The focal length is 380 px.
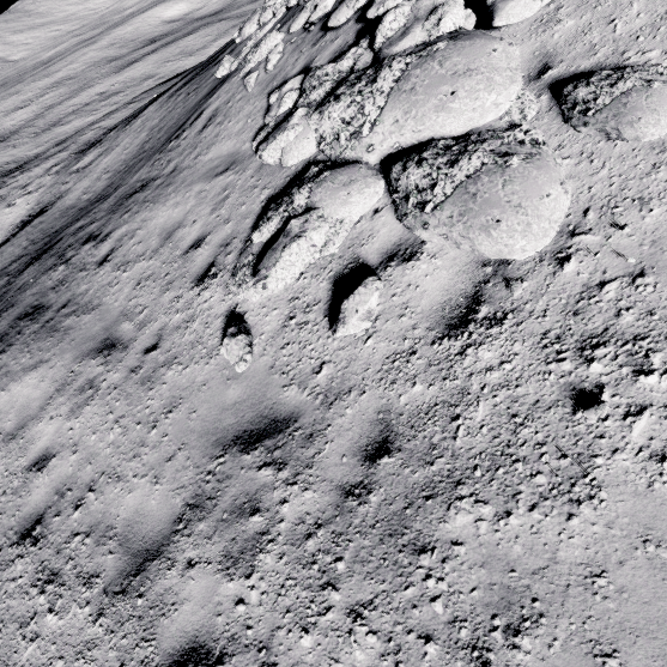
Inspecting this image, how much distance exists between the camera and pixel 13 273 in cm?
1273

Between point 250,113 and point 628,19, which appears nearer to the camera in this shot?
point 628,19

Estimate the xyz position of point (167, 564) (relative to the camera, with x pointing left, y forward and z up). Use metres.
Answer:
(1.63, 3.60, -2.26)

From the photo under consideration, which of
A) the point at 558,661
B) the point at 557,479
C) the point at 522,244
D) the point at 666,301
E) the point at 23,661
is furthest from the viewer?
the point at 23,661

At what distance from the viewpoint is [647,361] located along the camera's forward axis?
2.67 m

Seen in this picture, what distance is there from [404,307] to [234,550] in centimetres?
278

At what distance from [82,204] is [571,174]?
16541mm

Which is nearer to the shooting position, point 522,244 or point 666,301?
point 666,301

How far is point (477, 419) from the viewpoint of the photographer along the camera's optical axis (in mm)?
3040

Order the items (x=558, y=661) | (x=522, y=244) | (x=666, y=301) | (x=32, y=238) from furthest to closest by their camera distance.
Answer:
(x=32, y=238)
(x=522, y=244)
(x=666, y=301)
(x=558, y=661)

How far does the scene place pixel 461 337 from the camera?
3.42 meters

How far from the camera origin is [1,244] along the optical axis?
19.1 m

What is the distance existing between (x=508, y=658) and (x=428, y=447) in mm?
1341

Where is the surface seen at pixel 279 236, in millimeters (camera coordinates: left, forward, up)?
(733, 5183, 1297)

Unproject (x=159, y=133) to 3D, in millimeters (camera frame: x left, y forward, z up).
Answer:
(6177, 13608, 7072)

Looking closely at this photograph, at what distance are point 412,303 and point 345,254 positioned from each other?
1176mm

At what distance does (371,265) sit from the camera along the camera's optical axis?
4299 mm

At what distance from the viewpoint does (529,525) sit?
253 centimetres

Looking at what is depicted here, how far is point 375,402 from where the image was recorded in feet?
11.6

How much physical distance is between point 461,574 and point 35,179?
1177 inches

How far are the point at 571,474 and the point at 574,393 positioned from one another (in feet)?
1.87

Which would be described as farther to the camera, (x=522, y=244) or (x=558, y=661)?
(x=522, y=244)

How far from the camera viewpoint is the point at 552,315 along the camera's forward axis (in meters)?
3.12
